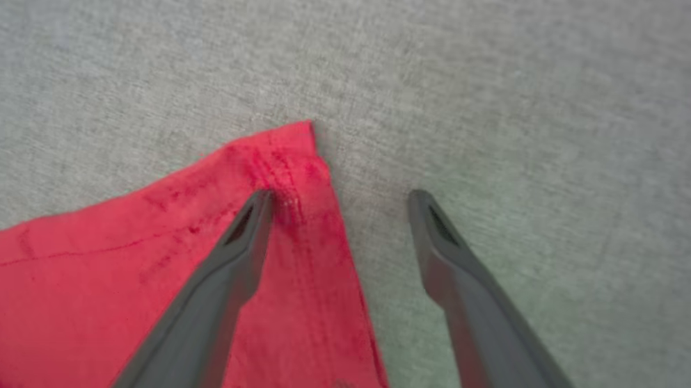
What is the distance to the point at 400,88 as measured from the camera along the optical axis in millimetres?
103

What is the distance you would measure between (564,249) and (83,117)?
0.523 feet

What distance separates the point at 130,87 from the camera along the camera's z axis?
0.355 ft

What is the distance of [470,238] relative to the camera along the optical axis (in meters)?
0.104

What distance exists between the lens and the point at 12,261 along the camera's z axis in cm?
11.6

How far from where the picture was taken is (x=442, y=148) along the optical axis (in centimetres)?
10.3

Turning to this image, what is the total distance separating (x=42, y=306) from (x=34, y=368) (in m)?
0.025

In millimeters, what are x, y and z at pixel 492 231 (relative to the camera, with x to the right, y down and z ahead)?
(44, 11, 104)

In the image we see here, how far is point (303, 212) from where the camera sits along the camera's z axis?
10.4 centimetres

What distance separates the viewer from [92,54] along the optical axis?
0.109 m

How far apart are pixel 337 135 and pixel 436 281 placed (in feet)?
0.166

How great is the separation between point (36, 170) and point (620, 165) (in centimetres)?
18.9

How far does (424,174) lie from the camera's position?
0.104m

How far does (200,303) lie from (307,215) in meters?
0.043

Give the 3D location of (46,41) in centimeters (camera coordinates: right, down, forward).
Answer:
(-10.4, -5.3, 11.0)

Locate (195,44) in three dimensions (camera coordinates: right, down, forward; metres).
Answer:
(-0.048, -0.048, 0.106)

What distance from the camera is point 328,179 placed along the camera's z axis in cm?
10.3

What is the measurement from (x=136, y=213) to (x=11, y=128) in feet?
0.188
